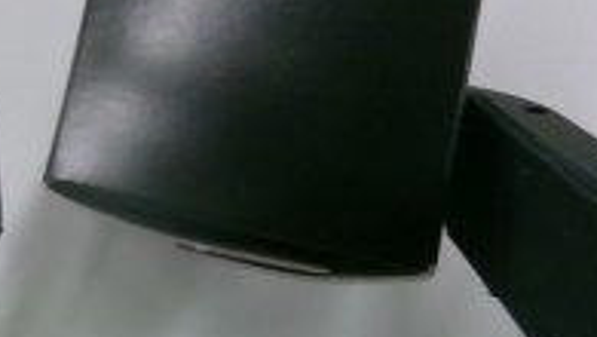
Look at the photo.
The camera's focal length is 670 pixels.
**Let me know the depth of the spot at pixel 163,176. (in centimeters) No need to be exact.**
roughly 9 cm

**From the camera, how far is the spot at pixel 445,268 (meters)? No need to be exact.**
roughly 0.15 m

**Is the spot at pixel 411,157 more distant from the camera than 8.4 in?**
no

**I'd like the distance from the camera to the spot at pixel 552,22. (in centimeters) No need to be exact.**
roughly 15 cm

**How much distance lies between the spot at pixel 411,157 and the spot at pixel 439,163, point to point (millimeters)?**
roughly 3 mm

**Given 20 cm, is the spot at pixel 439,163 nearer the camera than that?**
yes

